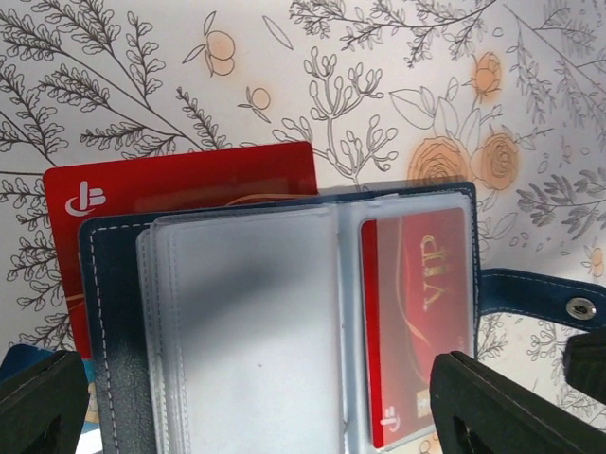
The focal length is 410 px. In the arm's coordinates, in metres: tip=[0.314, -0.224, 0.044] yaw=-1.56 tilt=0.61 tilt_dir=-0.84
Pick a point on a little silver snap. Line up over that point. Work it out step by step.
Little silver snap: pixel (580, 307)
Going straight down, the gripper lands at: (223, 344)
Offset right in the image ≈ 0.153 m
Offset up in the image ≈ -0.006 m (as if seen from straight overhead; perspective puts the point's pixel above the landing spot)
Image right, in the arm's axes = (cos(yaw), sin(yaw)) = (cos(-1.56), sin(-1.56)) = (0.011, -1.000)
Image up, in the arm's axes = (-sin(yaw), cos(yaw)) = (1.000, 0.011)
Move = offset right * image right + offset up * image up = 0.153 * (0.011, -1.000) + (-0.006) * (1.000, 0.011) = (-0.004, -0.153) m
Goal = tip + move = (0.314, -0.224) + (-0.004, -0.153) = (0.310, -0.377) m
Distance to move = sqrt((-0.004)^2 + (-0.153)^2) = 0.153 m
Lined up before the move (within 0.02 m)? 0.153 >= 0.02, so no
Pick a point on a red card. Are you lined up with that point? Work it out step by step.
Red card: pixel (414, 246)
Going straight down, the gripper lands at: (223, 344)
Offset right in the image ≈ 0.079 m
Offset up in the image ≈ 0.023 m
Image right, in the arm's axes = (cos(yaw), sin(yaw)) = (cos(-1.56), sin(-1.56)) = (0.011, -1.000)
Image up, in the arm's axes = (-sin(yaw), cos(yaw)) = (1.000, 0.011)
Move = offset right * image right + offset up * image up = 0.079 * (0.011, -1.000) + 0.023 * (1.000, 0.011) = (0.024, -0.079) m
Goal = tip + move = (0.314, -0.224) + (0.024, -0.079) = (0.338, -0.303) m
Distance to move = sqrt(0.024^2 + (-0.079)^2) = 0.083 m
Lined up (within 0.02 m)? 0.083 >= 0.02, so no
